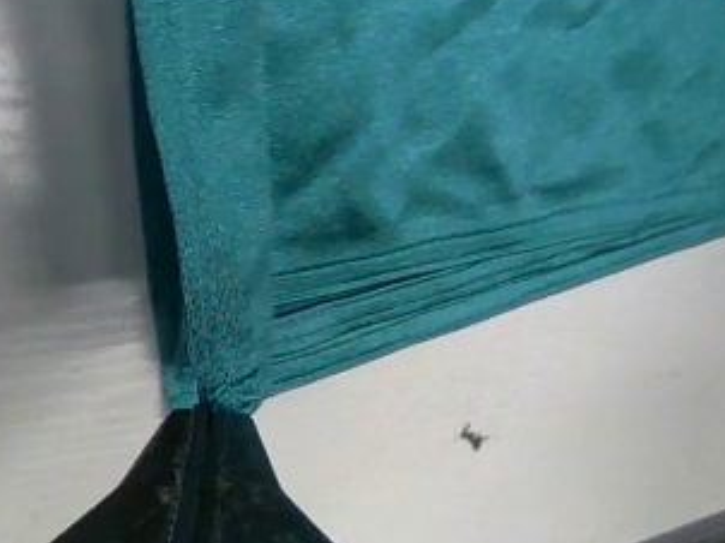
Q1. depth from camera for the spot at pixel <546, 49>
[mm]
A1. Close to 213 mm.

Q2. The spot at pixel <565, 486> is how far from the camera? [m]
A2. About 0.300 m from the camera.

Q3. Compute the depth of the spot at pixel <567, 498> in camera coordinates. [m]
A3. About 0.304 m from the camera.

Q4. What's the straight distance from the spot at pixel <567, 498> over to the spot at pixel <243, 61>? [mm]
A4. That's roughly 198 mm.

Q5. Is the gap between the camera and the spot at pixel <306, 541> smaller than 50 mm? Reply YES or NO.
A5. NO

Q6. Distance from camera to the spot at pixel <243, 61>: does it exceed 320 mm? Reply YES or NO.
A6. NO

